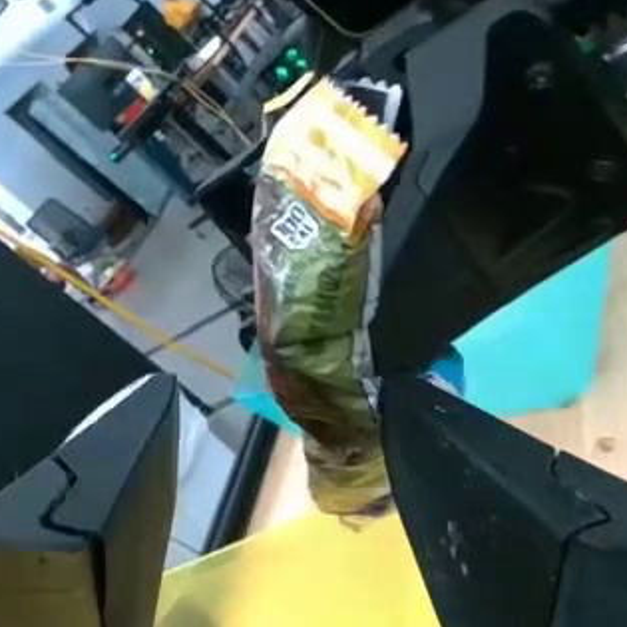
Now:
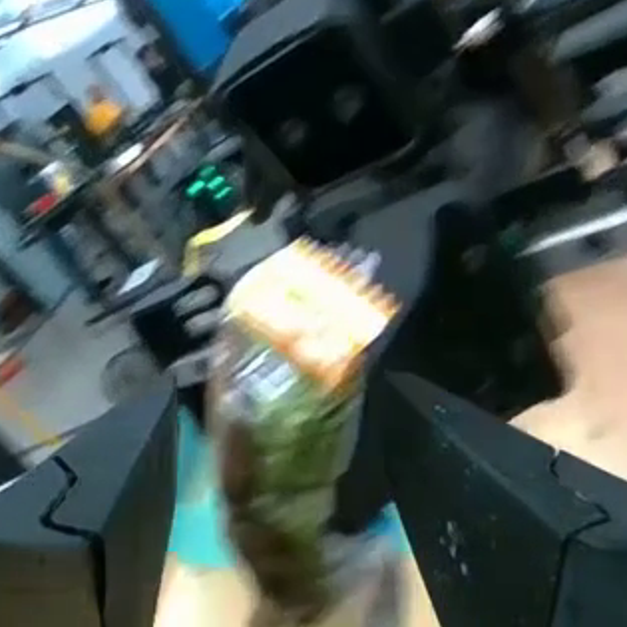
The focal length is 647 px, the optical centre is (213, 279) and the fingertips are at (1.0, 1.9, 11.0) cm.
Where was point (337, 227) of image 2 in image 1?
[394, 69]
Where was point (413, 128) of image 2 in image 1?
out of view
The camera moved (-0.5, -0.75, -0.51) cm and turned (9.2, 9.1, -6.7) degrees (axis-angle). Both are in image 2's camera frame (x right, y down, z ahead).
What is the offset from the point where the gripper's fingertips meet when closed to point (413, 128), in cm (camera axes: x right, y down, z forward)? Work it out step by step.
Match in image 1: out of view, so can't triangulate
Estimated depth ≈ 16.9 cm
Right of the camera = (x - centre x) * depth / focal length = (413 - 213) * 16.9 / 647 = 5.2 cm
Down from the camera = (y - centre y) * depth / focal length = (128 - 279) * 16.9 / 647 = -3.9 cm
Offset = (right, down, depth) - fingertips = (5.2, -3.9, 16.9) - (1.0, 1.9, 11.0) = (4.2, -5.8, 5.9) cm
If I closed now, would that point be between the fingertips? no
